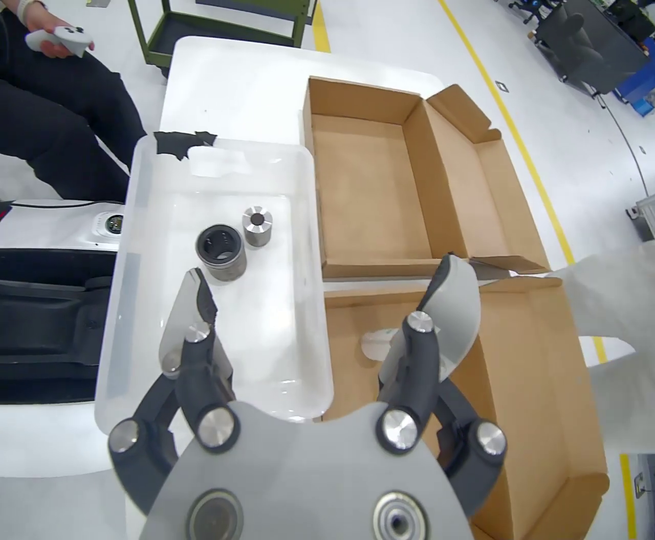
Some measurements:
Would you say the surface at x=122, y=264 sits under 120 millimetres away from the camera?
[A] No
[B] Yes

A

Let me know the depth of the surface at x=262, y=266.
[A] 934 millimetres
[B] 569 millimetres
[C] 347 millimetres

C

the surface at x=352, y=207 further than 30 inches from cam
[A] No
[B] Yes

A

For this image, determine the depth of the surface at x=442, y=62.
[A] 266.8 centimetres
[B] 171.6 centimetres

B

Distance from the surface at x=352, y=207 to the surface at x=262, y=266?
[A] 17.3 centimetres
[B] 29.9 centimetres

A

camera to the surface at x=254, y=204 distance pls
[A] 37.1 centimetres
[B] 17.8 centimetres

A

